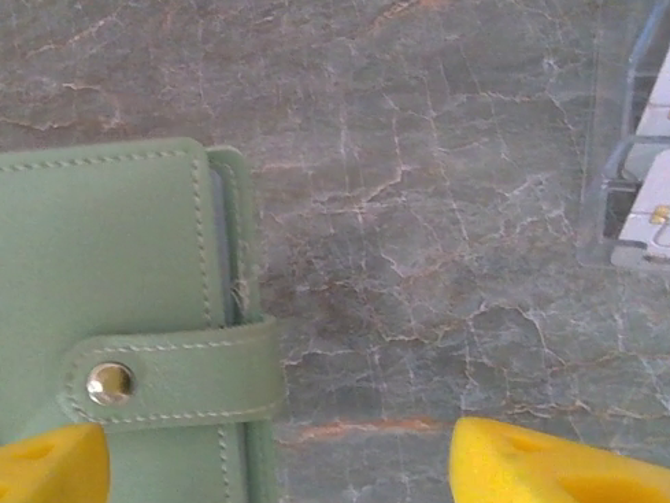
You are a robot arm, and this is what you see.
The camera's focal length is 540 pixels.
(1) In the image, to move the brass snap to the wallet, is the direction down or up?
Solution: up
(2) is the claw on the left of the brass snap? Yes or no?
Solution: No
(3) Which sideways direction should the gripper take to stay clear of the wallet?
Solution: right
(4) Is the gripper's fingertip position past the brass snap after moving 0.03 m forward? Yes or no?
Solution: Yes
